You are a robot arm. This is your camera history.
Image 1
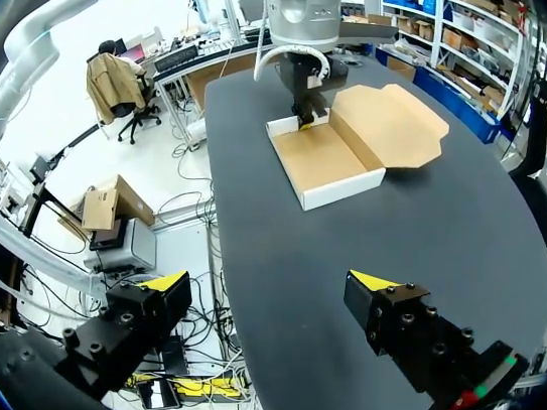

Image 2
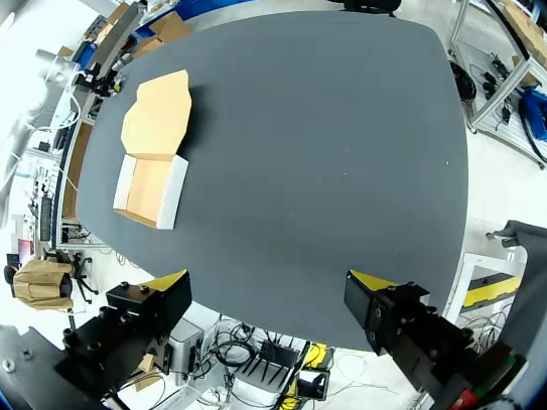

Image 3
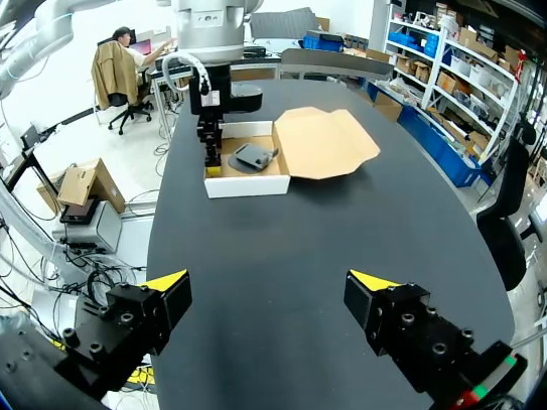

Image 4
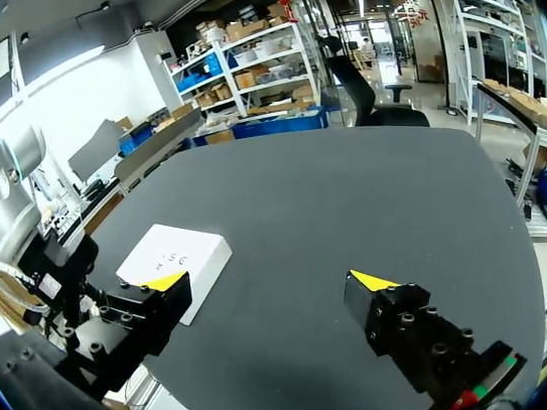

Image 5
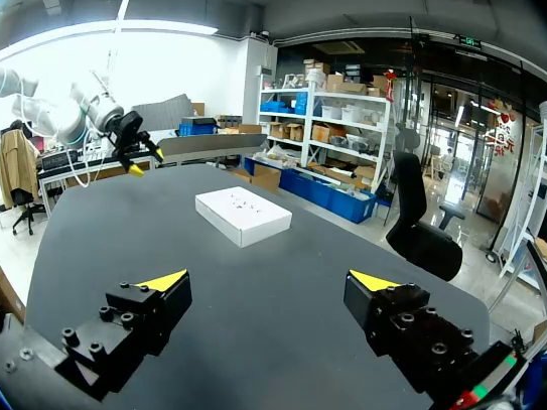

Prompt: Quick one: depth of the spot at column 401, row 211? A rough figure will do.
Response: 114 centimetres.

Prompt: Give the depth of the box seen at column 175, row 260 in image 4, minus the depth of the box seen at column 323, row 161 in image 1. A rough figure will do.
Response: -7 centimetres.

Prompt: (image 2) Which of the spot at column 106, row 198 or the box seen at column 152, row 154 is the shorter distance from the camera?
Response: The box seen at column 152, row 154.

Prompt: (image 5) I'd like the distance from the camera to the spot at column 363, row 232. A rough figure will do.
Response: 204 centimetres.

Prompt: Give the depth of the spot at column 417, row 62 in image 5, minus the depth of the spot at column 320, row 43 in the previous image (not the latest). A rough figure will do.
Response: 38 centimetres.

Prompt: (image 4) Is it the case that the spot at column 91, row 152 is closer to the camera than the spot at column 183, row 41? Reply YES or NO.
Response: YES.

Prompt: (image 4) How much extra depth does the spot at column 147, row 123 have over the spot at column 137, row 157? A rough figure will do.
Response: 34 centimetres.

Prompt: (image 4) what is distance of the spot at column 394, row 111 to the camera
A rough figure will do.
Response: 108 centimetres.

